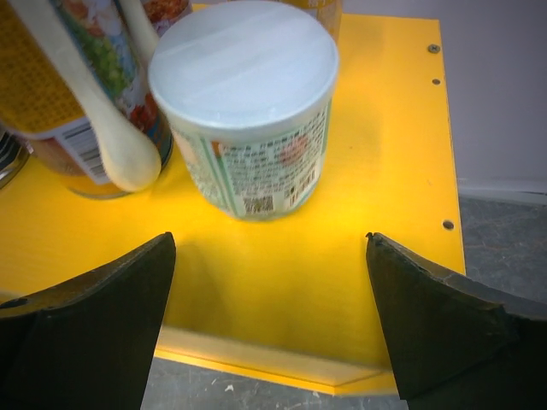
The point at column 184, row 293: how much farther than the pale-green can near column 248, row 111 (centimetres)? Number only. 4.2
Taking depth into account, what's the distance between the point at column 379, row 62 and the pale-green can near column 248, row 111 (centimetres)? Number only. 15.2
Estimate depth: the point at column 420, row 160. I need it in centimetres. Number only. 17.7
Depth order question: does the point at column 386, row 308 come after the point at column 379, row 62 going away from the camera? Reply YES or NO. NO
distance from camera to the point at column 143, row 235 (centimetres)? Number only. 16.1
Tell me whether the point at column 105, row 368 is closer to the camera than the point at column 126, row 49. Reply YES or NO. YES
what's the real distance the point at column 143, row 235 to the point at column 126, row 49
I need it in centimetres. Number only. 8.2
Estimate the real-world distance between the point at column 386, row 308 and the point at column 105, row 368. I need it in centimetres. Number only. 9.4
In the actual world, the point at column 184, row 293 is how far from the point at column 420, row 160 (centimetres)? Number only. 13.6
